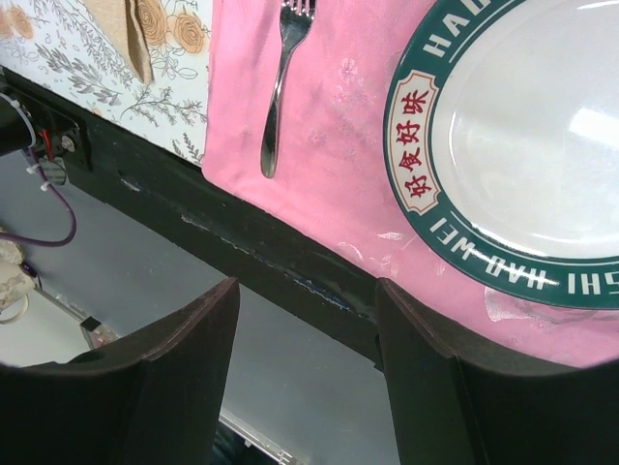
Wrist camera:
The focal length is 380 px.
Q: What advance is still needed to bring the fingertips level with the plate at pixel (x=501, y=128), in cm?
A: 10.0 cm.
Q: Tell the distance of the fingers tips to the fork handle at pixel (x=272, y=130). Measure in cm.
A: 17.0 cm.
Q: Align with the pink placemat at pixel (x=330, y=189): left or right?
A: Right.
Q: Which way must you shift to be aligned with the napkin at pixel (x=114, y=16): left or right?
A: Left.
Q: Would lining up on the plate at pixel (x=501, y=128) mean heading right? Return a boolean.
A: True
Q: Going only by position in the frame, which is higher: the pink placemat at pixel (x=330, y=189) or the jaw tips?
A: The pink placemat at pixel (x=330, y=189).
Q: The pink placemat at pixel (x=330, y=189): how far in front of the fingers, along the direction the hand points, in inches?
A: 5.3 in.
